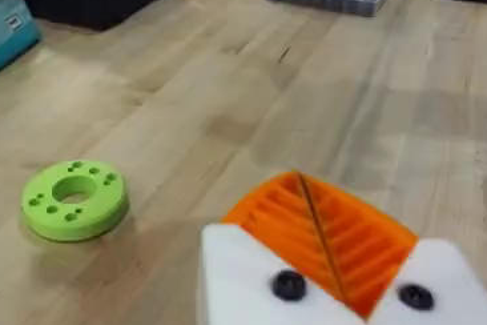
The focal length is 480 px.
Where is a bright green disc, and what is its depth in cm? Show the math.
Position in the image: (73, 195)
Endpoints: (23, 200), (127, 200)
Apparent span = 127 - 23 = 104 px
True span ≈ 8.7 cm
Depth = focal length × true span / apparent span = 480 × 8.7 / 104 = 40.2 cm
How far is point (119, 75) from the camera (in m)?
0.626
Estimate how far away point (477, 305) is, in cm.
13.5
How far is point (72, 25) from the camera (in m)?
0.758
